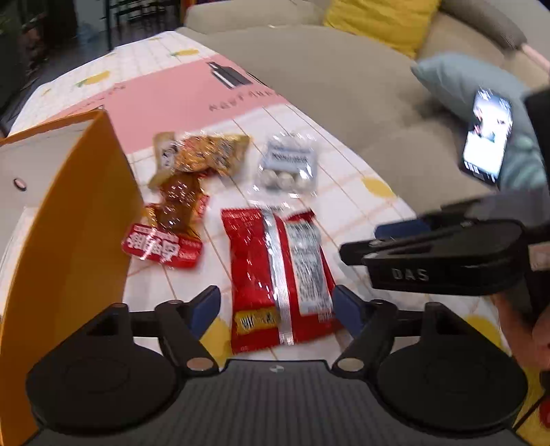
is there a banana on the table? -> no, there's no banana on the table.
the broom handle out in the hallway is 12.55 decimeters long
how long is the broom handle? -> the broom handle is 12.55 decimeters long.
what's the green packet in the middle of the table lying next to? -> the middle packet is red, not green, and it's near some smaller packets.
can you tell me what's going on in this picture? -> a black gripper is held over a table with a few wrapped snack-like packets on it, next to an open cardboard box, with a sofa behind.
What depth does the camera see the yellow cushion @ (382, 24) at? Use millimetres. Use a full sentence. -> The distance from the camera to the yellow cushion @ (382, 24) comes out to 634mm.
